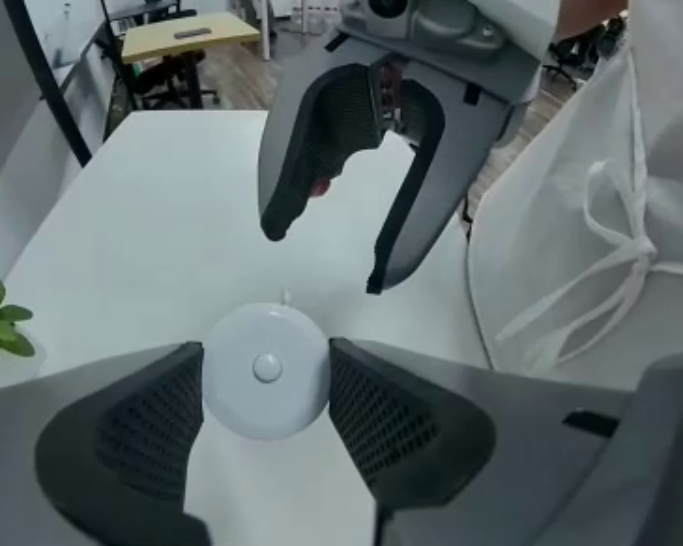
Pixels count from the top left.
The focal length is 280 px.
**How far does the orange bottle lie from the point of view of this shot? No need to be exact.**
No orange bottle in view, so I can't say.

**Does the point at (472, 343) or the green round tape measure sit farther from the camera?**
I don't see a green round tape measure.

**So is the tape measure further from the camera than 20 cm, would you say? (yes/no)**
No

